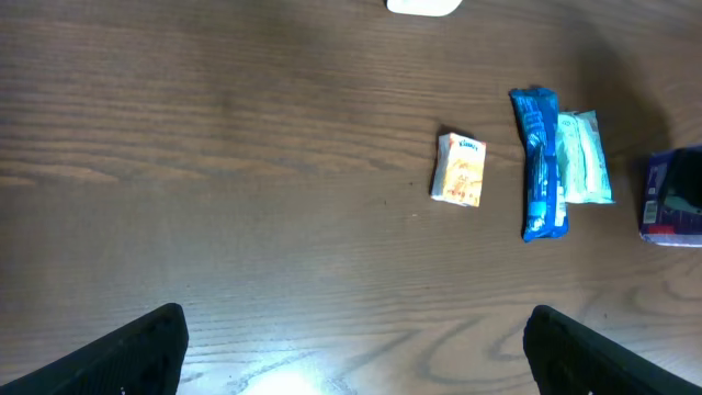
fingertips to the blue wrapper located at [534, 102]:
44cm.
